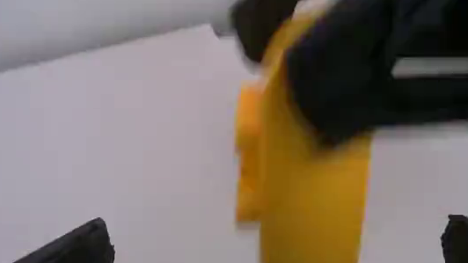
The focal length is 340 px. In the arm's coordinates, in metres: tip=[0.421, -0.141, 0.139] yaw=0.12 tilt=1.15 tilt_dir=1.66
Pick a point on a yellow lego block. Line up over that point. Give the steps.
Yellow lego block: pixel (313, 235)
Where the gripper would land: (278, 236)
Error right in the picture ≈ 0.005 m
Error up in the picture ≈ -0.011 m
Picture right, in the arm's axes = (cos(yaw), sin(yaw)) = (cos(0.12), sin(0.12)) = (0.993, 0.120)
Picture up, in the arm's axes = (-sin(yaw), cos(yaw)) = (-0.120, 0.993)
Move = error right · picture right + error up · picture up = 0.005 · (0.993, 0.120) + (-0.011) · (-0.120, 0.993) = (0.006, -0.010) m
New position = tip + move = (0.421, -0.141) + (0.006, -0.010) = (0.427, -0.151) m
Length of the move = √(0.006² + (-0.010)²) = 0.012 m
Lined up before the move (within 0.02 m)? 0.012 < 0.02, so yes
